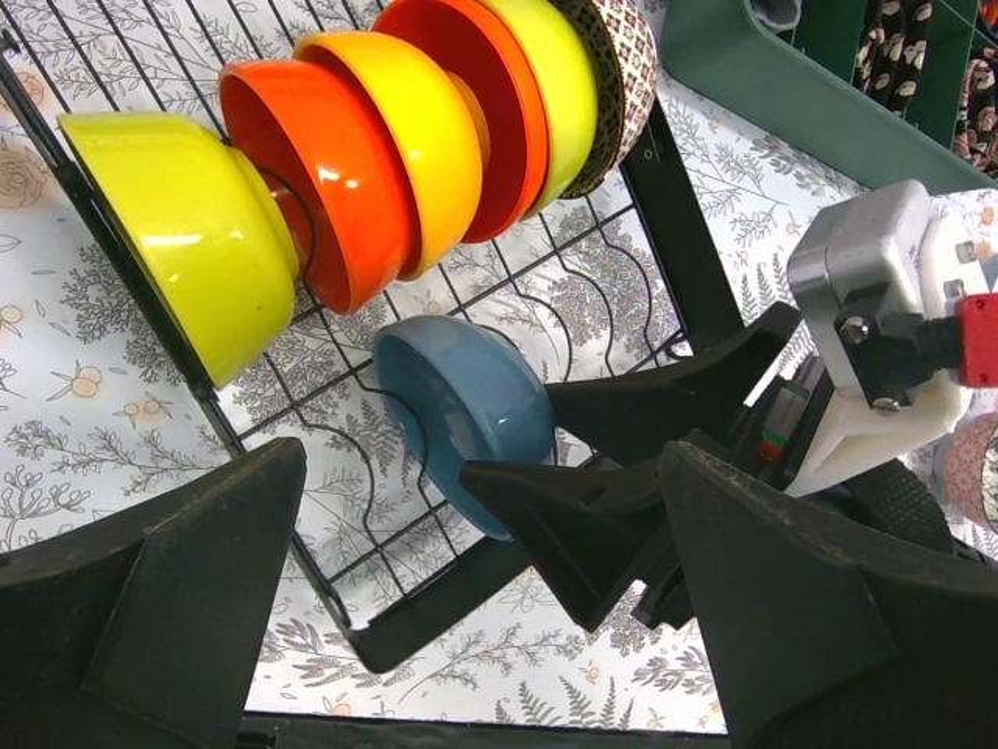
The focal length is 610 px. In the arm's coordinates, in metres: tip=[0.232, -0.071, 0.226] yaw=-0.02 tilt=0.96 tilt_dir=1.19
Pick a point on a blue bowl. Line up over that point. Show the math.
Blue bowl: at (479, 404)
Going straight down, the gripper lands at: (314, 409)
Offset right in the image ≈ 0.039 m
Offset up in the image ≈ 0.008 m
Image right, in the arm's axes = (cos(yaw), sin(yaw)) = (cos(-0.02), sin(-0.02)) = (1.000, -0.020)
Image up, in the arm's axes = (-sin(yaw), cos(yaw)) = (0.020, 1.000)
Move = offset right × image right + offset up × image up = 0.039 × (1.000, -0.020) + 0.008 × (0.020, 1.000) = (0.039, 0.007) m
New position = tip + move = (0.232, -0.071) + (0.039, 0.007) = (0.271, -0.064) m
Length of the move = √(0.039² + 0.007²) = 0.040 m
Lined up to begin with (within 0.02 m)? 0.040 ≥ 0.02, so no
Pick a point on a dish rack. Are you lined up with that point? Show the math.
Dish rack: at (399, 581)
Going straight down, the gripper lands at: (314, 409)
Offset right in the image ≈ 0.050 m
Offset up in the image ≈ -0.101 m
Image right, in the arm's axes = (cos(yaw), sin(yaw)) = (cos(-0.02), sin(-0.02)) = (1.000, -0.020)
Image up, in the arm's axes = (-sin(yaw), cos(yaw)) = (0.020, 1.000)
Move = offset right × image right + offset up × image up = 0.050 × (1.000, -0.020) + (-0.101) × (0.020, 1.000) = (0.048, -0.102) m
New position = tip + move = (0.232, -0.071) + (0.048, -0.102) = (0.280, -0.173) m
Length of the move = √(0.048² + (-0.102)²) = 0.113 m
Lined up (within 0.02 m)? 0.113 ≥ 0.02, so no
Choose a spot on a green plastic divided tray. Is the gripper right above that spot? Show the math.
Green plastic divided tray: at (788, 81)
Going straight down, the gripper lands at: (314, 409)
Offset right in the image ≈ 0.280 m
Offset up in the image ≈ 0.210 m
Image right, in the arm's axes = (cos(yaw), sin(yaw)) = (cos(-0.02), sin(-0.02)) = (1.000, -0.020)
Image up, in the arm's axes = (-sin(yaw), cos(yaw)) = (0.020, 1.000)
Move = offset right × image right + offset up × image up = 0.280 × (1.000, -0.020) + 0.210 × (0.020, 1.000) = (0.284, 0.204) m
New position = tip + move = (0.232, -0.071) + (0.284, 0.204) = (0.516, 0.133) m
Length of the move = √(0.284² + 0.204²) = 0.350 m
Lined up (within 0.02 m)? 0.350 ≥ 0.02, so no
